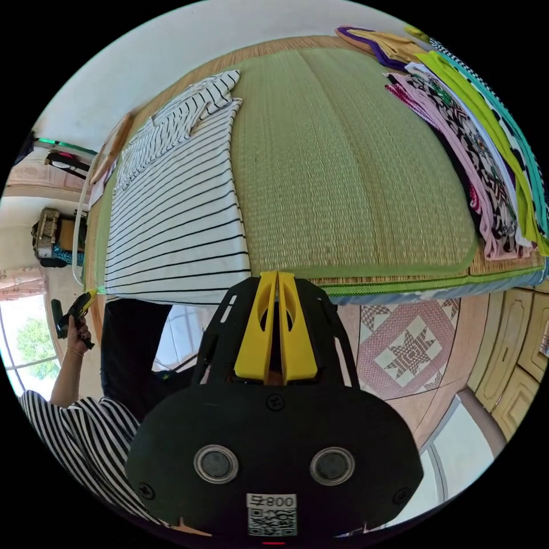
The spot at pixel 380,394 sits 66.2 cm from the camera.
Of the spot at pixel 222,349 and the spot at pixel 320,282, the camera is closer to the spot at pixel 222,349.
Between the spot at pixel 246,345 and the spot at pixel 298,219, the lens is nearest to the spot at pixel 246,345.
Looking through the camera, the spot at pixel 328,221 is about 18.4 cm away.
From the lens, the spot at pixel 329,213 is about 18.4 cm away.
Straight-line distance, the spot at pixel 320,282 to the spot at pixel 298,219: 8.3 cm.
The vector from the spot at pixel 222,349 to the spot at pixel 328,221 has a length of 17.9 cm.
